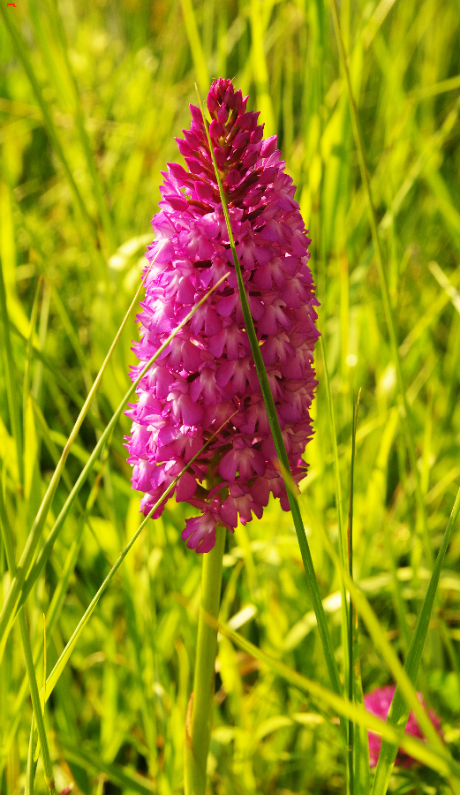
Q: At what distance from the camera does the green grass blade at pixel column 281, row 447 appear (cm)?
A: Looks like 16.7 cm.
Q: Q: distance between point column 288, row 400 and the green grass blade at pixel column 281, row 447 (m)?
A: Close to 0.029 m.
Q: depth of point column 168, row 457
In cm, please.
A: Maybe 19.0 cm.
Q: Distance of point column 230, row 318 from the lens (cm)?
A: I'd say 18.6 cm.
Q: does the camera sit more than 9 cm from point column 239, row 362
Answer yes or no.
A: yes
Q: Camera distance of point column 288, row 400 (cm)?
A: About 19.5 cm from the camera.
